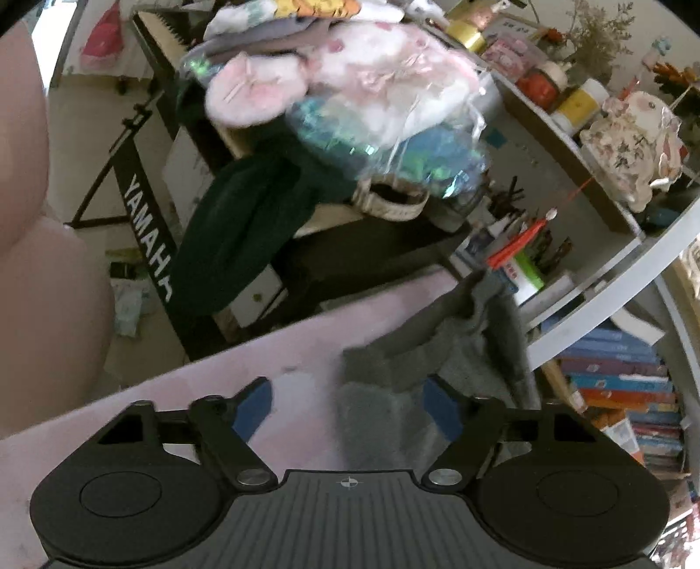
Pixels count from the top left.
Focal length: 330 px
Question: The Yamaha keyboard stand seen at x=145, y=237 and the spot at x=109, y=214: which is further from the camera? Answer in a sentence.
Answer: That's the spot at x=109, y=214.

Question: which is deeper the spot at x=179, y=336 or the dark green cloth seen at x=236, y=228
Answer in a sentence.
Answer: I think the spot at x=179, y=336.

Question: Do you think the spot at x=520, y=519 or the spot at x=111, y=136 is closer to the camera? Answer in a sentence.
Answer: Pretty sure it's the spot at x=520, y=519.

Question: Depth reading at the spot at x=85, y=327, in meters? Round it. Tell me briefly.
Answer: Looks like 0.33 meters.

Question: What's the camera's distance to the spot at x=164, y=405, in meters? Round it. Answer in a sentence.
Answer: Its depth is about 0.14 meters.

